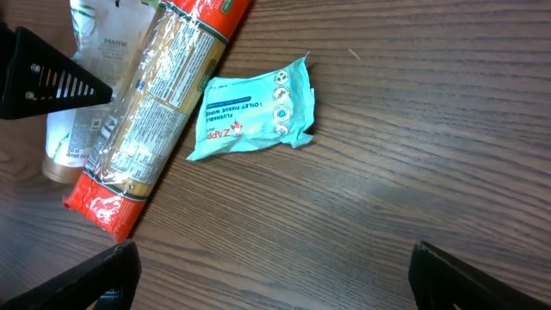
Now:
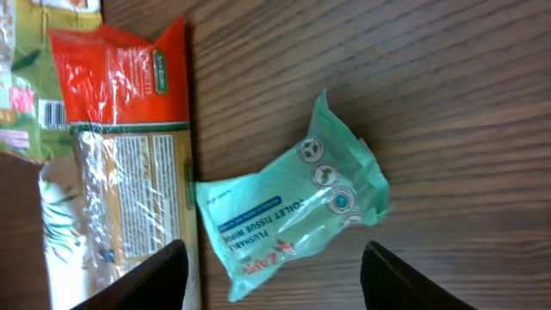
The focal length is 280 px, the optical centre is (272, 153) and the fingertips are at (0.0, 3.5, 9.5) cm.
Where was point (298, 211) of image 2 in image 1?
[255, 108]
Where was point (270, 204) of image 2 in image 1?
[244, 99]
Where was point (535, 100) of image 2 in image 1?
[423, 120]
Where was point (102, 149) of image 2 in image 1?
[174, 23]
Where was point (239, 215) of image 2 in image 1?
[223, 101]
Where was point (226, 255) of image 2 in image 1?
[202, 124]
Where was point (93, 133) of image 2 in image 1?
[174, 12]
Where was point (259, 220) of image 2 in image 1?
[232, 106]
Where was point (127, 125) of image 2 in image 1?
[194, 18]
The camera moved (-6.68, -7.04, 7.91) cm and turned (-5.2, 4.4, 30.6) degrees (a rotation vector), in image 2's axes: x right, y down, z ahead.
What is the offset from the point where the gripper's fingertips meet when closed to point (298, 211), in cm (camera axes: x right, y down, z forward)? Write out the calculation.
Same point in image 1: (255, 108)
Lens distortion: small
Corrected for the turn = (255, 108) rotated by (5.2, -4.4, -30.6) degrees = (206, 103)
Shift in y = 103 - 211 = -108 px
Pixels from centre = 103 - 153 = -50 px
Depth = (focal length * move down - pixels from centre * move ahead) / shift = (280 * (-7.04) - (-50) * 7.91) / (-108) = (-1971.2 - (-395.5)) / (-108) = -1575.7 / (-108) = 14.6 cm
Right of the camera = (x - centre x) * depth / focal length = (298 - 272) * 14.6 / 280 = 1.4 cm
Down from the camera = (y - centre y) * depth / focal length = (211 - 153) * 14.6 / 280 = 3.0 cm
From the fingertips = (right, down, depth) - fingertips = (1.4, 3.0, 14.6) - (0.0, 3.5, 9.5) = (1.4, -0.5, 5.1) cm
If I closed now, would that point be between the fingertips? no
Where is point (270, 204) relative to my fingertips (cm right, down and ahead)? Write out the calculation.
Same point in image 1: (244, 99)
Lens distortion: small
Corrected for the turn = (244, 99) rotated by (5.2, -4.4, -30.6) degrees = (191, 101)
Shift in y = 101 - 204 = -103 px
Pixels from centre = 101 - 153 = -52 px
Depth = (focal length * move down - pixels from centre * move ahead) / shift = (280 * (-7.04) - (-52) * 7.91) / (-103) = (-1971.2 - (-411.32)) / (-103) = -1559.88 / (-103) = 15.1 cm
Right of the camera = (x - centre x) * depth / focal length = (270 - 272) * 15.1 / 280 = -0.1 cm
Down from the camera = (y - centre y) * depth / focal length = (204 - 153) * 15.1 / 280 = 2.8 cm
From the fingertips = (right, down, depth) - fingertips = (-0.1, 2.8, 15.1) - (0.0, 3.5, 9.5) = (-0.1, -0.7, 5.6) cm
If I closed now, would that point be between the fingertips? no
